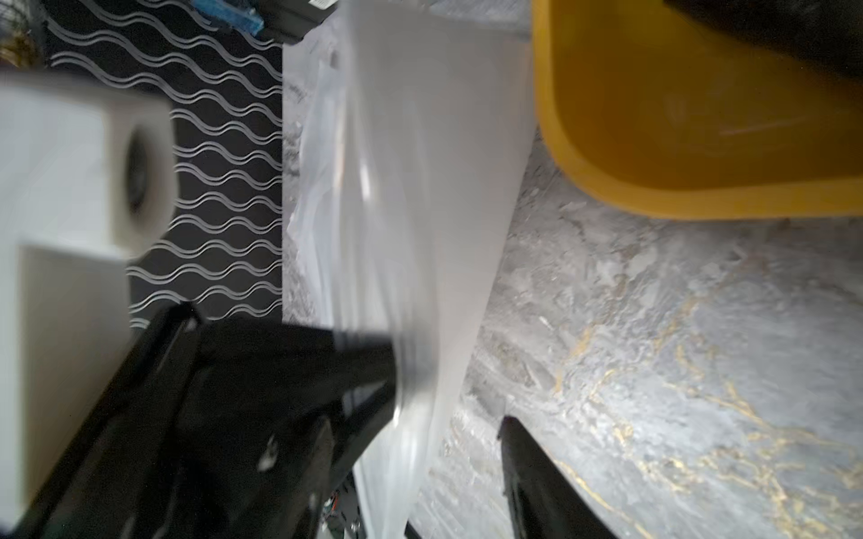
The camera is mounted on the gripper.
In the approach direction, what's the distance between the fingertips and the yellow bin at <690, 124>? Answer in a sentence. Projected onto the approach axis, the distance from the fingertips to the yellow bin at <690, 124> comes to 3.5 in.
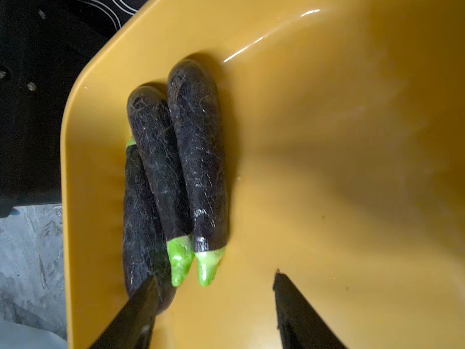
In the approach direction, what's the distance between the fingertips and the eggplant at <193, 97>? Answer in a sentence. Projected onto the approach axis, the distance from the fingertips to the eggplant at <193, 97> comes to 3.1 in.
